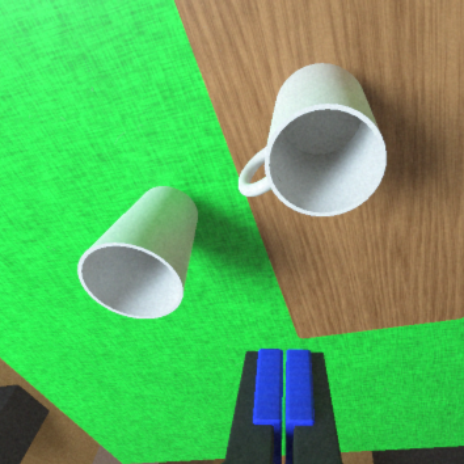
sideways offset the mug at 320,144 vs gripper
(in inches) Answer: 1.2 to the right
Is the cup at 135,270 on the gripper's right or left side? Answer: left
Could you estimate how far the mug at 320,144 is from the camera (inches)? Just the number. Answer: 13.4
